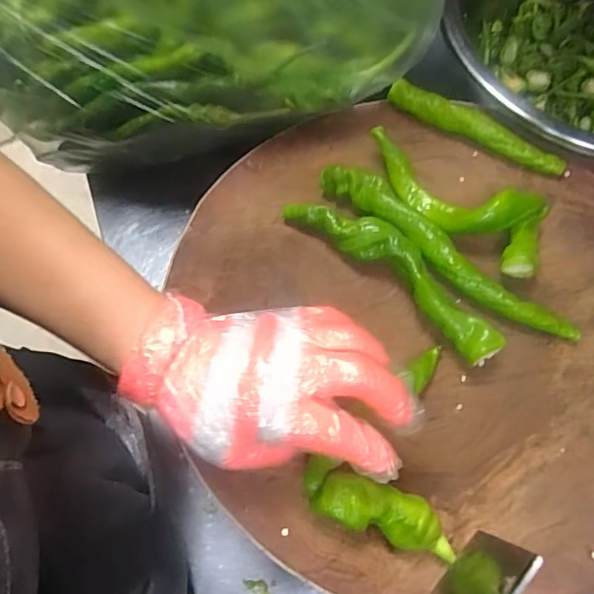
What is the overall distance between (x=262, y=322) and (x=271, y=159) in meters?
0.212

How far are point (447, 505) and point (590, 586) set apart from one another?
97 millimetres

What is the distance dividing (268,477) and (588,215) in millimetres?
333

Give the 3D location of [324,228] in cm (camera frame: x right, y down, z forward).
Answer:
(2.2, -5.5, 42.9)

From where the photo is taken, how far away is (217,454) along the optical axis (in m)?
0.303

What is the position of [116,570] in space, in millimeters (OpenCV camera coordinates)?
(-97, 147, 290)

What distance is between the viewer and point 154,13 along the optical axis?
429 millimetres

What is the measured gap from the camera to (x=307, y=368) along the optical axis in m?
0.289

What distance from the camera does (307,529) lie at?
0.355 m

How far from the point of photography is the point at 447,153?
18.72 inches

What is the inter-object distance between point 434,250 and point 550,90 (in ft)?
0.999

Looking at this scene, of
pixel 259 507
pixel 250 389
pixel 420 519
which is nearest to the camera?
pixel 250 389

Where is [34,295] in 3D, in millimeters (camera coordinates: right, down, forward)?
(-145, -1, 297)

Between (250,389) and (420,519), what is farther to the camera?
(420,519)

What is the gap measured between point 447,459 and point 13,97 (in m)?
0.500

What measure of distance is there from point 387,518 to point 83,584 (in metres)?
0.170

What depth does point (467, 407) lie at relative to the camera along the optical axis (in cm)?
38.8

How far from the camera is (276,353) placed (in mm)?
294

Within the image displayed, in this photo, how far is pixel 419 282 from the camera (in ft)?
1.290

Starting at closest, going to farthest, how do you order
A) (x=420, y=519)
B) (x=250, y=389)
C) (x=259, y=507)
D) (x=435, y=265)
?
(x=250, y=389) → (x=420, y=519) → (x=259, y=507) → (x=435, y=265)

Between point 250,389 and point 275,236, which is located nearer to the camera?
point 250,389

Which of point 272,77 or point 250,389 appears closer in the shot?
point 250,389

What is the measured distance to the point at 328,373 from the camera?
0.286 m
